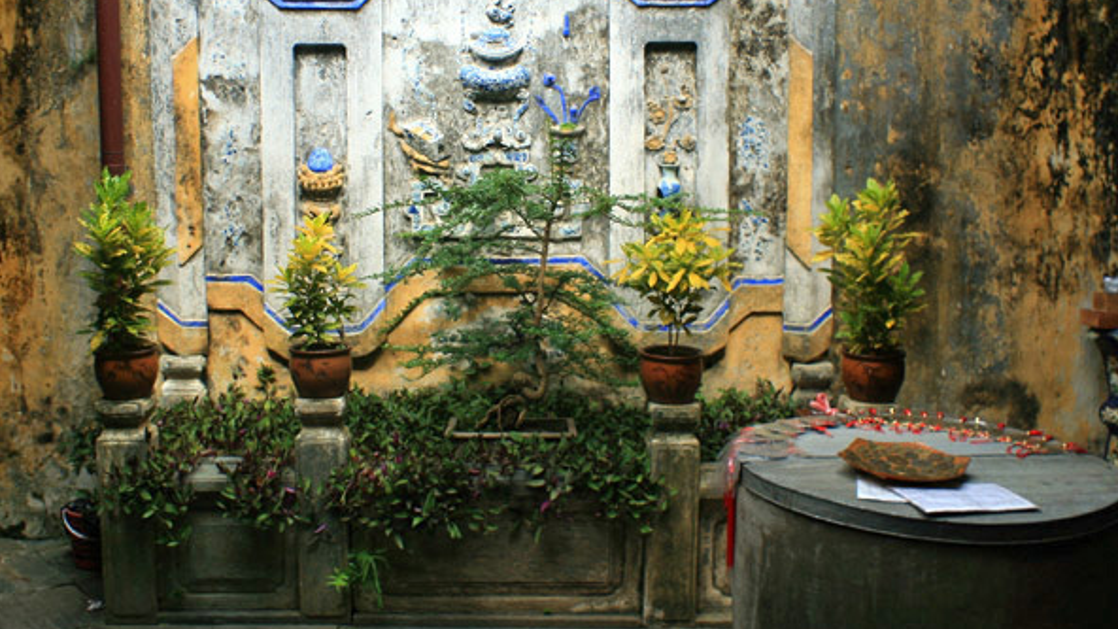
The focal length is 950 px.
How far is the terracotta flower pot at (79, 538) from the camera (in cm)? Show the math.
Edge pixels: (76, 497), (95, 573)
Actual size ≈ 40.3 cm
Size in pixels = √((95 - 76)² + (573 - 497)²) = 78 px
Distance = focal length × actual size / size in pixels = 950 × 40.3 / 78 = 490.8 cm
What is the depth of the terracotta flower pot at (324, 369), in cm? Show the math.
Edge pixels: (289, 369), (351, 369)
Actual size ≈ 30.1 cm
Size in pixels = 351 - 289 = 62 px
Distance = focal length × actual size / size in pixels = 950 × 30.1 / 62 = 461.2 cm
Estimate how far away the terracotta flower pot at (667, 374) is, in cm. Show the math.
Edge pixels: (639, 374), (702, 374)
Actual size ≈ 29.8 cm
Size in pixels = 702 - 639 = 63 px
Distance = focal length × actual size / size in pixels = 950 × 29.8 / 63 = 449.4 cm
